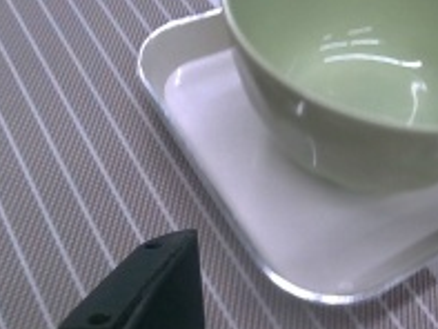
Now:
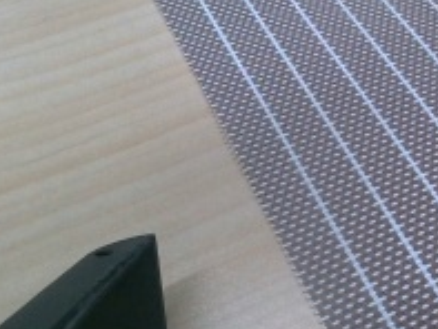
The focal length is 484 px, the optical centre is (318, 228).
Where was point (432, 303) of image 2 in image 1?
out of view
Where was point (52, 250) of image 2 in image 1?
out of view
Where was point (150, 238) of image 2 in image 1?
on the gripper
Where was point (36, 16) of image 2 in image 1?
out of view
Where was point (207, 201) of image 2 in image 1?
out of view
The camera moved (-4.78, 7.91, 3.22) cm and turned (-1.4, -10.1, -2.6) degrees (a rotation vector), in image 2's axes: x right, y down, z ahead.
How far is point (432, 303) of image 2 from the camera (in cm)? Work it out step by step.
Same point in image 1: out of view, so can't triangulate
Depth by eye ≈ 10.3 cm
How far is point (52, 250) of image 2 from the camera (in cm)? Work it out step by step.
Same point in image 1: out of view, so can't triangulate
Depth by eye ≈ 10.9 cm
